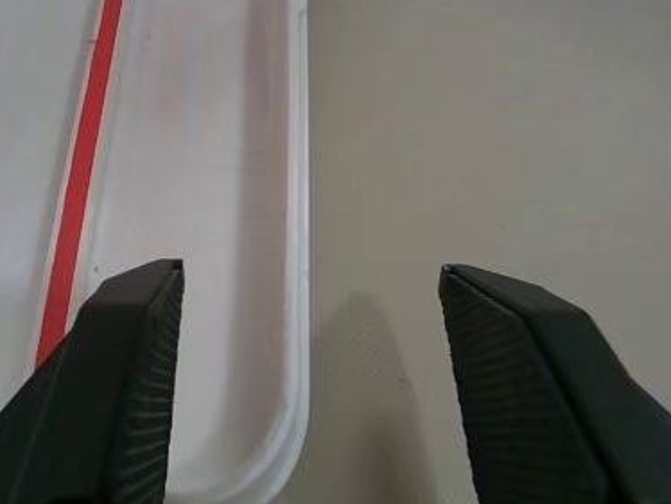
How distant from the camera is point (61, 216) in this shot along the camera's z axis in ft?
0.401

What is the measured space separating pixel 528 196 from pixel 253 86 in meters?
0.056

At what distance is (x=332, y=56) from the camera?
14.5cm

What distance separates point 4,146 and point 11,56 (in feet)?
0.076

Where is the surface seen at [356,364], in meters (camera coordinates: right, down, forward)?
(0.003, 0.018, 0.113)

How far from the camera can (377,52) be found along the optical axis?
14.6 centimetres

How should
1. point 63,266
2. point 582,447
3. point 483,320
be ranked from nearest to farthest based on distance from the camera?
point 582,447 → point 483,320 → point 63,266

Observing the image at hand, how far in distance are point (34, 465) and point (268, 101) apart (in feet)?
0.307

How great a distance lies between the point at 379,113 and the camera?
138mm

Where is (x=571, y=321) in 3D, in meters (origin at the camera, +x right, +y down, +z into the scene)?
(0.025, 0.008, 0.079)

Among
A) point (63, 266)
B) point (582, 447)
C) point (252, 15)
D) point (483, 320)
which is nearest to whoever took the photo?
point (582, 447)

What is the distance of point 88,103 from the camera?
134 millimetres

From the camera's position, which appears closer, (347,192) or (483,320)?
(483,320)

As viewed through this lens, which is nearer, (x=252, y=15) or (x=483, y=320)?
(x=483, y=320)

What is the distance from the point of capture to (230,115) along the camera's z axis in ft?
0.447

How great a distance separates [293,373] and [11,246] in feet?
0.194

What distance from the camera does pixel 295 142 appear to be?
0.123 meters

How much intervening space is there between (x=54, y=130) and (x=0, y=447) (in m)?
0.087

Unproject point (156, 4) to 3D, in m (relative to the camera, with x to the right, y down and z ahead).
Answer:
(-0.039, -0.054, 0.150)

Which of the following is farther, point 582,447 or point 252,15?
point 252,15

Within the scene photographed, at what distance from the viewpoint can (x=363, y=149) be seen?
13.4 cm

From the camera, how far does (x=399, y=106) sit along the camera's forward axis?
0.457 ft
